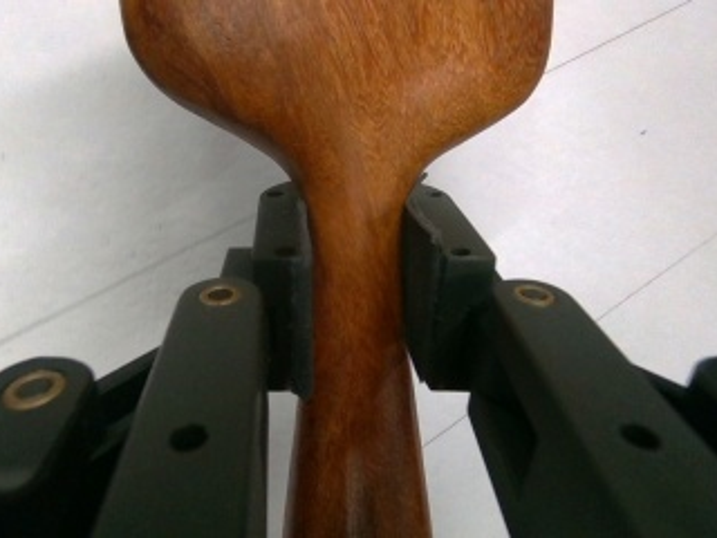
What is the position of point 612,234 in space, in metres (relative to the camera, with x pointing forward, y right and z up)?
(0.197, 0.098, 0.013)

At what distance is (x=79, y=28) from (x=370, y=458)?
0.577ft

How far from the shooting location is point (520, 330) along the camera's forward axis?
7.4cm

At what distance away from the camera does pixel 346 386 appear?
9.1cm

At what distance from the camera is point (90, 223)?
15.0 centimetres

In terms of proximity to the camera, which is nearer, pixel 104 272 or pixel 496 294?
pixel 496 294

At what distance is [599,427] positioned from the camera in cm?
5.7

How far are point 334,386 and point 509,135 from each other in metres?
0.144

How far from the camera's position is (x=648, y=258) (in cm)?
19.8

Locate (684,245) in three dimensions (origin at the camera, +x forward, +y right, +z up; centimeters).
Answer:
(20.3, 12.9, 0.9)

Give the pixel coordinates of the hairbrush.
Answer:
(348, 169)

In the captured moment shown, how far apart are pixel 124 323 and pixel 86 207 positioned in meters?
0.041

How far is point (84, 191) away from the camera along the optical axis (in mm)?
152

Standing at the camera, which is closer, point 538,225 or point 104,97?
point 104,97

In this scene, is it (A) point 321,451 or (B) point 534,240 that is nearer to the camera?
(A) point 321,451

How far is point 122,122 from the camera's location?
161 mm

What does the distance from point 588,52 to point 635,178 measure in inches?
2.33

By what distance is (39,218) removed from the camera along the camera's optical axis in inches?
5.77
